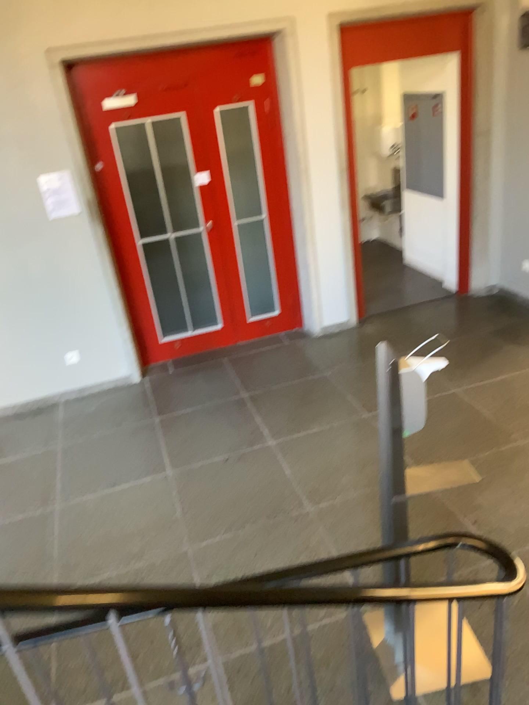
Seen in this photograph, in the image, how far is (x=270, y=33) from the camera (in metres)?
4.24

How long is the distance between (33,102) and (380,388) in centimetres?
326

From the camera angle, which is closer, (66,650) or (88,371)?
(66,650)

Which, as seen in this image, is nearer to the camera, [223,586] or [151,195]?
[223,586]

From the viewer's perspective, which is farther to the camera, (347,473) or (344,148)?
(344,148)

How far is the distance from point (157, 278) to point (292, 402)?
5.20 feet

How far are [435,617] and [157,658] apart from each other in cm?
114

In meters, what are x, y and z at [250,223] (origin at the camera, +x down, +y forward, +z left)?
(-1.02, 4.90, 0.10)

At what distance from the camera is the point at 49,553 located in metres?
3.14

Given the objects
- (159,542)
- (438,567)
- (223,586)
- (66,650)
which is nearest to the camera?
(223,586)

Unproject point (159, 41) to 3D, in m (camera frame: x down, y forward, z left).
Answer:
(-2.06, 3.99, 0.70)

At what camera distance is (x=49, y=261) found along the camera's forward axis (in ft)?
14.2

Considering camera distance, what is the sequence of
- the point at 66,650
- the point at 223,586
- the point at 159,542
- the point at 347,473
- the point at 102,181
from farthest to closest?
the point at 102,181, the point at 347,473, the point at 159,542, the point at 66,650, the point at 223,586

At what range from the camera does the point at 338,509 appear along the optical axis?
10.3 ft

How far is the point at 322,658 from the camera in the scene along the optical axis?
2.31 meters

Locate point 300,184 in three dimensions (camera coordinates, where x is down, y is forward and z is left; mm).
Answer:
(-1278, 4680, -295)

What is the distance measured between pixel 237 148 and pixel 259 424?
2187mm

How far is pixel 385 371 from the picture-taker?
191 cm

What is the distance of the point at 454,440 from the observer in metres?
3.51

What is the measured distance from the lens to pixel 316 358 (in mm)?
4809

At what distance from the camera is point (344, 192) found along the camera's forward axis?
478 centimetres

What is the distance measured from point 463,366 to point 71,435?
2.90m

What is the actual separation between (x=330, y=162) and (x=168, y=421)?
237 centimetres
